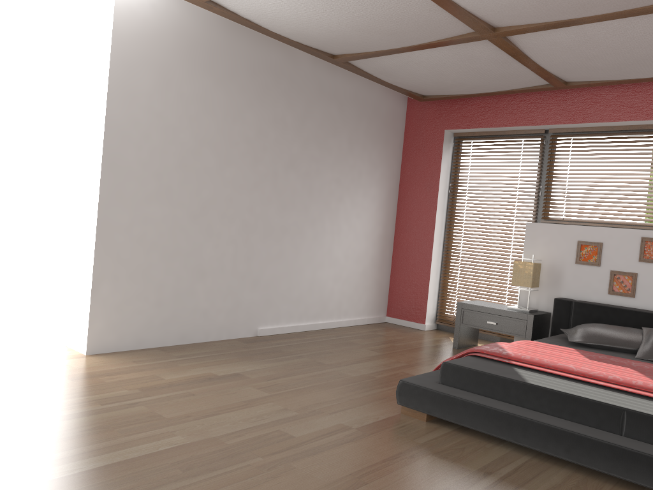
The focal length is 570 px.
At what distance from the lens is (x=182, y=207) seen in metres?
4.16

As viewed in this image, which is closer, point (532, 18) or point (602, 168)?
point (532, 18)

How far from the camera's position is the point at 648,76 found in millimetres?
4315

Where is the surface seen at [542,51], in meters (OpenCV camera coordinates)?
(1.53, -1.36, 4.00)

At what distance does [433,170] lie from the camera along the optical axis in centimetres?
594

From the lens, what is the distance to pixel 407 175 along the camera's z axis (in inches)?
242

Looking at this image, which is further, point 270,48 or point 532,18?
point 270,48

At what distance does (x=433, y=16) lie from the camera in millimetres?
3549

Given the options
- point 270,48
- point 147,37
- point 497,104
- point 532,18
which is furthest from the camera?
point 497,104

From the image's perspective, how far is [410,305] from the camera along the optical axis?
6.06 m

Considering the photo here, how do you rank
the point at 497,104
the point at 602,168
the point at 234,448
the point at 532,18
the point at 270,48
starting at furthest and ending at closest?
the point at 497,104 > the point at 602,168 > the point at 270,48 > the point at 532,18 > the point at 234,448

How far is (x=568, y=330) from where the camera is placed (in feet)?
14.1

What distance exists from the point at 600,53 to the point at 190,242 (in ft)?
10.4

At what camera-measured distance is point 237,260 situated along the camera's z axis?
4.59m

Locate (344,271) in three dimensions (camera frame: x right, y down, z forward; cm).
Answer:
(17, 26, 564)

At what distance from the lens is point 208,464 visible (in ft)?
7.38

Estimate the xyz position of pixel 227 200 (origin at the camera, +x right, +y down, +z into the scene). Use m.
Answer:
(-0.78, -0.35, 4.47)

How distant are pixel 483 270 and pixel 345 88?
226 centimetres

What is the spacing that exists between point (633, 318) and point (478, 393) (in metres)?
2.14

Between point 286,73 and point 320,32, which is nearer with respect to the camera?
point 320,32

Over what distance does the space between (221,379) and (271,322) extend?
153 cm

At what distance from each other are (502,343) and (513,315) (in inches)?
51.0

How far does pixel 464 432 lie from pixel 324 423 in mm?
725
